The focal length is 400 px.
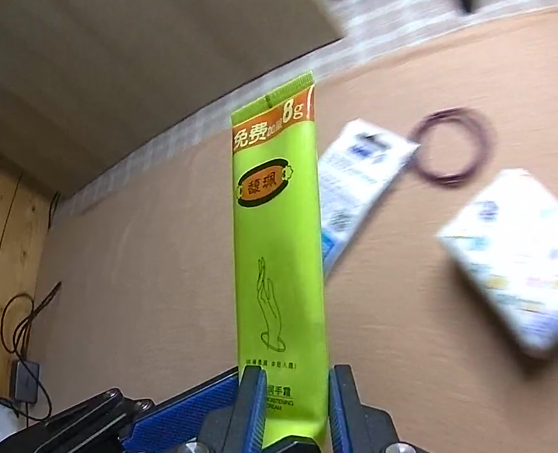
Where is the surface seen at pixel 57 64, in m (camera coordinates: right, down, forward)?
(-0.257, -0.197, 0.385)

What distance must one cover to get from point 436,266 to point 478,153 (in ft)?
0.23

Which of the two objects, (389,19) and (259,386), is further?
(389,19)

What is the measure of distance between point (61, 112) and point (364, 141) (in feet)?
1.34

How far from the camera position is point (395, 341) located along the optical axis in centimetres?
19.9

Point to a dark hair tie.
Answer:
(451, 146)

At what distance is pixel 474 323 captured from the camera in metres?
0.18

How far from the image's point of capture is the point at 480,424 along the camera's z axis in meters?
0.15

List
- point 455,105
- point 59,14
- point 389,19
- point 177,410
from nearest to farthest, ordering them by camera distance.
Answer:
point 177,410 → point 455,105 → point 389,19 → point 59,14

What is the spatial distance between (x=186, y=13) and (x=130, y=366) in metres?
0.34

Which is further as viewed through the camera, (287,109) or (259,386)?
(287,109)

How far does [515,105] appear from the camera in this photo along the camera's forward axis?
0.657 ft

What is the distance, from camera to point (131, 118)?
1.495 ft

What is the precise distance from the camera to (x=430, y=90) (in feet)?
0.80

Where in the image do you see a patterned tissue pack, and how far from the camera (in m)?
[531, 255], 0.145 m

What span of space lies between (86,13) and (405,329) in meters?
0.40

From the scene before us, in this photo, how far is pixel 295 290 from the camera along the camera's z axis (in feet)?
0.43

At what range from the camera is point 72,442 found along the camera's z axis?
0.12m

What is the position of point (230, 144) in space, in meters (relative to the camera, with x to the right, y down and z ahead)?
(-0.045, -0.076, 0.361)
